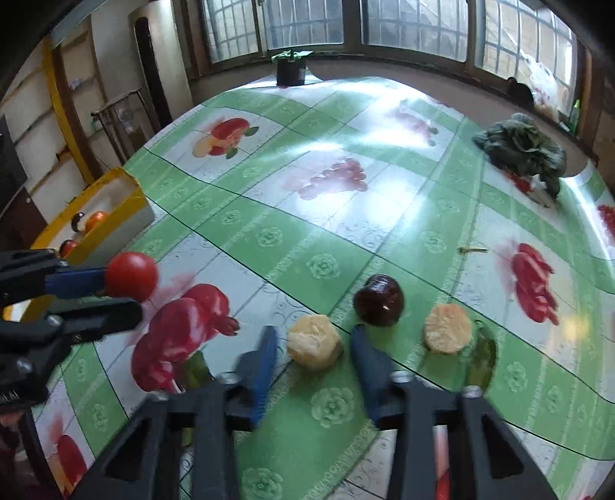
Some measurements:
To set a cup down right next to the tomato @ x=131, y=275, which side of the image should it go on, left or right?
left
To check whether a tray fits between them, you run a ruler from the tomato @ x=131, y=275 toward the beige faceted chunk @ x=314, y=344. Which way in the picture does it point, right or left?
right
